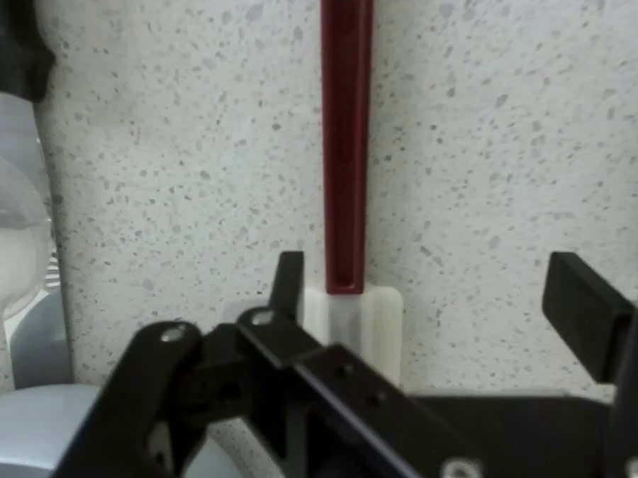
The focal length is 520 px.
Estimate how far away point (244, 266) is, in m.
0.22
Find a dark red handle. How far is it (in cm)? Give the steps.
Pixel: (346, 131)
Opposite edges: (322, 131), (367, 131)
Apparent size = 367 - 322 = 45 px
True size ≈ 1.6 cm
Depth = focal length * true size / apparent size = 520 * 1.6 / 45 = 18.5 cm
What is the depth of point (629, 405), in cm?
8.5
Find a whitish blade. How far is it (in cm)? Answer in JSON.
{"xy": [388, 329], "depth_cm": 22.8}
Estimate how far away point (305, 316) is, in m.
0.23
